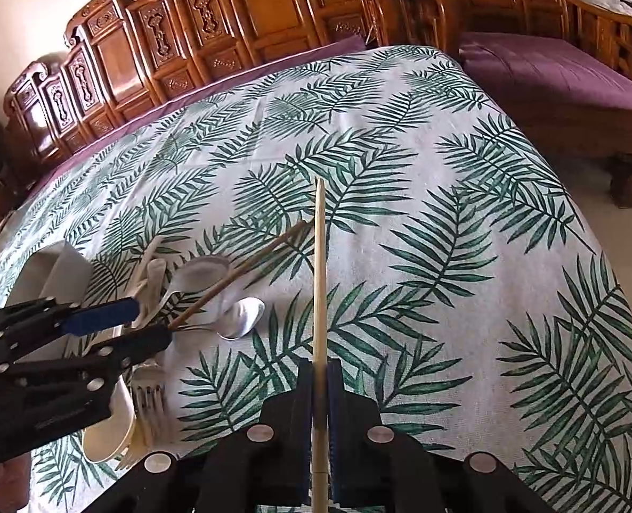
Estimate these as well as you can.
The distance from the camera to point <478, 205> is 9.2 inches.
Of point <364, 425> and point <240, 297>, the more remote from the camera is point <240, 297>.
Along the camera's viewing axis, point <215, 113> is 20.4 inches out.
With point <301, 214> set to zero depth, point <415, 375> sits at -4.3 inches.
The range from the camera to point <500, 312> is 6.9 inches.
